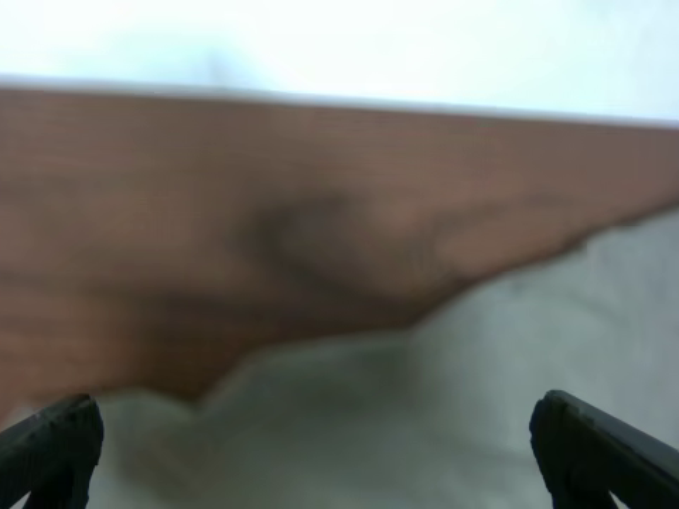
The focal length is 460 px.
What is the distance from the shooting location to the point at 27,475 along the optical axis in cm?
7.0

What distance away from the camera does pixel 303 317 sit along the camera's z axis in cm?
22.0

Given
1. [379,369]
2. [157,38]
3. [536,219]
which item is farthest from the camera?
[536,219]

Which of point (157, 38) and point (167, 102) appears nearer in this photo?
point (157, 38)

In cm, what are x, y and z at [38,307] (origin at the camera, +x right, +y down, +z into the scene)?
(-13.8, 2.4, 20.3)

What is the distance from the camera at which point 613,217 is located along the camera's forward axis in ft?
0.913

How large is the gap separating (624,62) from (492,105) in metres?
0.073

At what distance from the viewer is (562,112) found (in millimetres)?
304

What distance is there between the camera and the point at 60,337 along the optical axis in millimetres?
198

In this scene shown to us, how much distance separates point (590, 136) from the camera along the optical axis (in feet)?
1.010

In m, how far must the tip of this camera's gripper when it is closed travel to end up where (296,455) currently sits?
0.109

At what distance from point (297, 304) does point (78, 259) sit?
109 millimetres

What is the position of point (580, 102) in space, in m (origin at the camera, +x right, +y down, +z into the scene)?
(0.153, -0.097, 0.297)

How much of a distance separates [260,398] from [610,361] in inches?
6.81

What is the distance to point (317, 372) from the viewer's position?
8.22 inches

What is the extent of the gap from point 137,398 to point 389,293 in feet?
0.412

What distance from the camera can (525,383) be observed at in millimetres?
221

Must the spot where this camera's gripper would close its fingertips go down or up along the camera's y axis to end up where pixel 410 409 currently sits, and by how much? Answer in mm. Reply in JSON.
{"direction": "down", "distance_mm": 36}

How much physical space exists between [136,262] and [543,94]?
0.258 meters

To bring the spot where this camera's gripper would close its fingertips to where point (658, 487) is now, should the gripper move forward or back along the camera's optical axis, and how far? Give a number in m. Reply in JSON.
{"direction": "back", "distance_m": 0.030}

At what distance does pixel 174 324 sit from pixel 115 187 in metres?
0.085

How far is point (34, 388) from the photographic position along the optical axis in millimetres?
187

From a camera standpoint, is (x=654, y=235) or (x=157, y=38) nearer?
(x=157, y=38)

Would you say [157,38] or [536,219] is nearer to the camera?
[157,38]

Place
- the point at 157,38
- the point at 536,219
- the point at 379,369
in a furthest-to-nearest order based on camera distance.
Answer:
1. the point at 536,219
2. the point at 157,38
3. the point at 379,369

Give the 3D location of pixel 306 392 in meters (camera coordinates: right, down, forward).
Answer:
(-0.015, 0.061, 0.204)

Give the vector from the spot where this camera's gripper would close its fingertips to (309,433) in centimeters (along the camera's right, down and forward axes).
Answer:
(-0.8, 4.3, 10.1)
